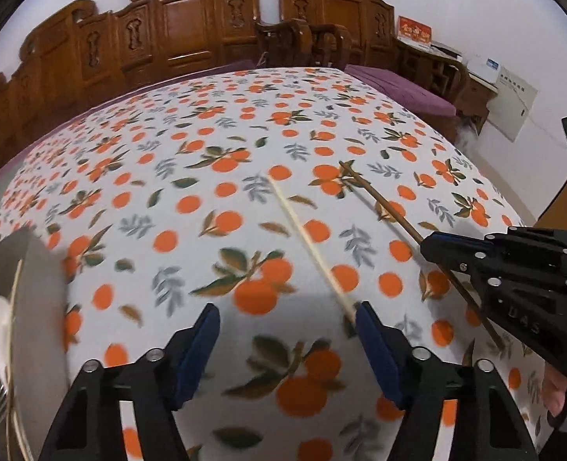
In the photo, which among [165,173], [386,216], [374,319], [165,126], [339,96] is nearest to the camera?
[374,319]

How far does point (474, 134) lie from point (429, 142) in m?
1.429

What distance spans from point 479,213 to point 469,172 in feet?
0.305

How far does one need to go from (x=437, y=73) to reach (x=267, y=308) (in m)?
1.340

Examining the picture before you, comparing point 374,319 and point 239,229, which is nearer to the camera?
point 374,319

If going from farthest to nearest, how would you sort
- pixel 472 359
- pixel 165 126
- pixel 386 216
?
pixel 165 126, pixel 386 216, pixel 472 359

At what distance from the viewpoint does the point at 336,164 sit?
0.772ft

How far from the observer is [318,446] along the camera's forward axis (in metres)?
0.089

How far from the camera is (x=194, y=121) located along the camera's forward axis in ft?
0.975

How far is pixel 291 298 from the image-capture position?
0.146 meters

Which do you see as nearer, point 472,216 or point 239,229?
point 239,229

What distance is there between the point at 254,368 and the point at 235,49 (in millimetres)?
1220

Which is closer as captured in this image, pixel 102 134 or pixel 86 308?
pixel 86 308

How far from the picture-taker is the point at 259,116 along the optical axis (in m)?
0.303

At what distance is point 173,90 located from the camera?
0.405 metres

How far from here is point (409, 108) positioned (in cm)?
71.2

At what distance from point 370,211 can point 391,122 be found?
8.72 inches

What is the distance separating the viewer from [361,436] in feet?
0.300

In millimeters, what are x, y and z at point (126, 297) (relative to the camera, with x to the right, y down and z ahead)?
(-112, 45, 139)

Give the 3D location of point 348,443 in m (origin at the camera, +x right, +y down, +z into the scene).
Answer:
(0.035, 0.116, 0.089)

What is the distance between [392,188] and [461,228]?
0.274 ft

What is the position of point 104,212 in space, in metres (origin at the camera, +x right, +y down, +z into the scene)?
(-0.176, -0.020, 0.189)

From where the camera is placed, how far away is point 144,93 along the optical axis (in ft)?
1.368
